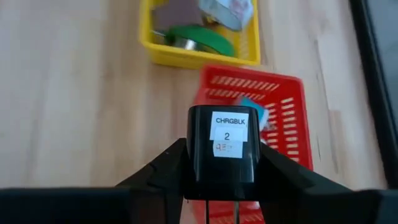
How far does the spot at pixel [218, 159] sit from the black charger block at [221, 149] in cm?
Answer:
0.4 centimeters
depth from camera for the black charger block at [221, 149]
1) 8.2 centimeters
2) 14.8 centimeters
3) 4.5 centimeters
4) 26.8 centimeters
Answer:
1
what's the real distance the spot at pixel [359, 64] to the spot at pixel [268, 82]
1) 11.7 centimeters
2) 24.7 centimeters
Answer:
2
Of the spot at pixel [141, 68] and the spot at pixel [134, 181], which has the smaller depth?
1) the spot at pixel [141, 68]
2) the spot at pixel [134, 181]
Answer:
2
